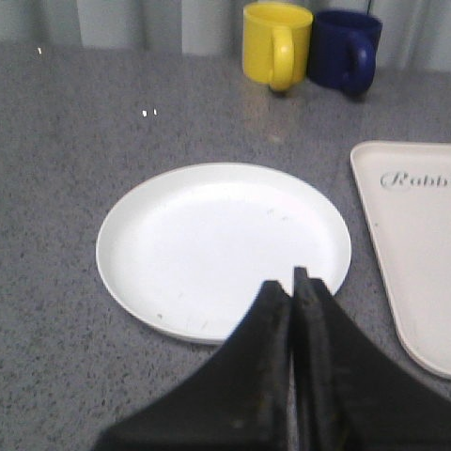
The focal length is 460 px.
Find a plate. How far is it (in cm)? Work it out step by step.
Position in the image: (190, 244)
Opposite edges: (111, 293), (326, 198)
Apparent size = sqrt((326 - 111)**2 + (293 - 198)**2) = 235 px
Physical size ~ 18.3 cm
Distance from the camera = focal length * physical size / apparent size = 460 * 18.3 / 235 = 35.8 cm
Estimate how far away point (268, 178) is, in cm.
41.3
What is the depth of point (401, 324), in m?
0.316
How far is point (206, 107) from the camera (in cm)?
53.3
